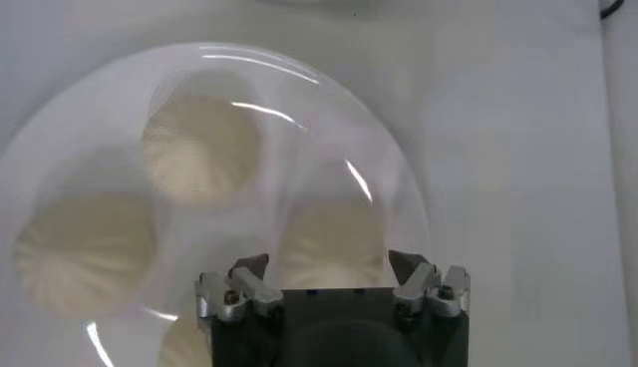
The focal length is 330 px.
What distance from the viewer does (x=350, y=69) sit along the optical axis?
28.3 centimetres

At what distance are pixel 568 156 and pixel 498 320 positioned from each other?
16.3 cm

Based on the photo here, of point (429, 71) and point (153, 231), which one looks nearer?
point (153, 231)

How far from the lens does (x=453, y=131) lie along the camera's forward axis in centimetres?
28.8

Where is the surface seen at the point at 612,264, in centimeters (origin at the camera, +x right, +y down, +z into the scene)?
(26.4, 6.8, 29.5)

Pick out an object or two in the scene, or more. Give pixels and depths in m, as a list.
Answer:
- plate (400, 170): 0.258 m

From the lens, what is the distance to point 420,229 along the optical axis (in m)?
0.26

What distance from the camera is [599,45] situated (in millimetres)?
314

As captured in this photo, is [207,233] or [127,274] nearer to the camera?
[127,274]

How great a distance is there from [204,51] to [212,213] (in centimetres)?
12.2

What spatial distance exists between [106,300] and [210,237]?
3.04 inches

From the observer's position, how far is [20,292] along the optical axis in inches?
8.84

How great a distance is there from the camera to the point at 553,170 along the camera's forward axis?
295mm

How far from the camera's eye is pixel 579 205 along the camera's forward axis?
29.5cm

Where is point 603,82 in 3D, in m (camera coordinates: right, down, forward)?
(0.270, -0.102, 0.310)

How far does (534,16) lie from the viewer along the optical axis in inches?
12.35

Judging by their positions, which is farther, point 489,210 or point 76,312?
point 489,210

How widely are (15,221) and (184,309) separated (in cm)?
12.9
